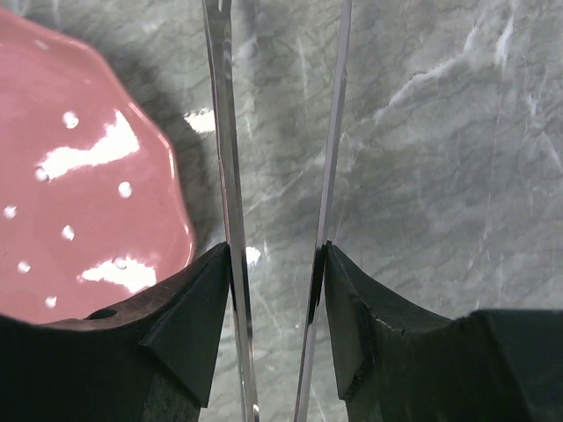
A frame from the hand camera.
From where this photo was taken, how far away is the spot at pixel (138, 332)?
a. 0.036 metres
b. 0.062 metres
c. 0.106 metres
b. 0.062 metres

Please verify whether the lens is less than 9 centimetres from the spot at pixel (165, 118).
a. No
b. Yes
a. No

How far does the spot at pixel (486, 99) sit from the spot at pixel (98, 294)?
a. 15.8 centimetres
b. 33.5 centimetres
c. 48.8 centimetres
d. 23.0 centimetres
d. 23.0 centimetres

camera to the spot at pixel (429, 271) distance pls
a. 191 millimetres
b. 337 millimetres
a. 191 millimetres

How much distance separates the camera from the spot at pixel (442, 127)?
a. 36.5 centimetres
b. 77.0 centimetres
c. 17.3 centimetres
c. 17.3 centimetres

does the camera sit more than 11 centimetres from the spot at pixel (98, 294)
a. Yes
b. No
a. Yes

